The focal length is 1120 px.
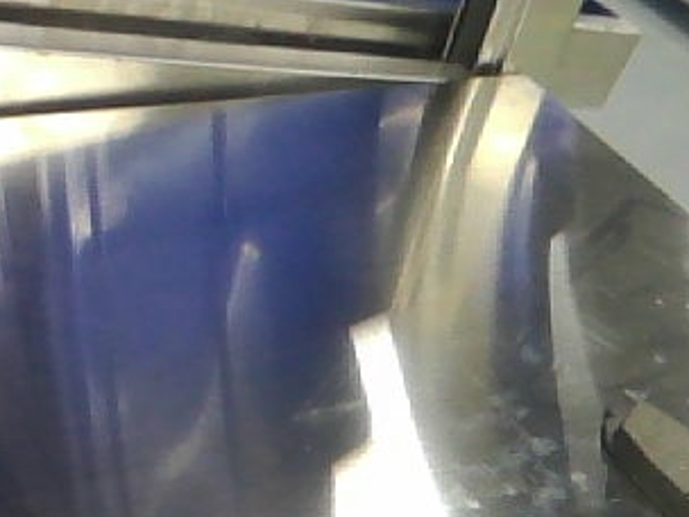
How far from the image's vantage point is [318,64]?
72.7cm

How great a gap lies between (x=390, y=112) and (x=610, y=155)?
13.6 cm

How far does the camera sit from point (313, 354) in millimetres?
502

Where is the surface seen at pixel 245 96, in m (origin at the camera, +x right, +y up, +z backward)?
(-0.061, 0.101, -0.697)

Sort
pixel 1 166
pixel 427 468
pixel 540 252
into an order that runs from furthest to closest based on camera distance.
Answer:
pixel 540 252, pixel 1 166, pixel 427 468

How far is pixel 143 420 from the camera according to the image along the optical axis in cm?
44.1

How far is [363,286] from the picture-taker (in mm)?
555

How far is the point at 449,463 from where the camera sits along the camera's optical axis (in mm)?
466

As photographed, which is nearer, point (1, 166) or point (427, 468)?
point (427, 468)

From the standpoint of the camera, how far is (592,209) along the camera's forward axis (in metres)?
0.666

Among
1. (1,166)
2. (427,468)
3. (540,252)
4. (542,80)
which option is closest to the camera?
(427,468)

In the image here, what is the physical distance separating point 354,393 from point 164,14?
300 millimetres

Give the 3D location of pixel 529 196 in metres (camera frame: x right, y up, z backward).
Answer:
(0.104, 0.035, -0.662)

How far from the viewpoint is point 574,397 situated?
0.522 meters

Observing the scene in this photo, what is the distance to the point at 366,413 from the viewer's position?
479mm

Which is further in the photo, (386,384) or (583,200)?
(583,200)

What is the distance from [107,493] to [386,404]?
0.441 ft

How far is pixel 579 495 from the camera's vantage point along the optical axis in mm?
471

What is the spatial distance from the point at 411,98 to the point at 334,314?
0.238 meters

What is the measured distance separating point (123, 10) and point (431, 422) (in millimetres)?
324

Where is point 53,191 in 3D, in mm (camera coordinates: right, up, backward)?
(-146, 34, -553)

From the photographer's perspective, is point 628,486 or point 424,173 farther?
point 424,173

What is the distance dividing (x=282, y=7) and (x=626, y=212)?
0.245 metres
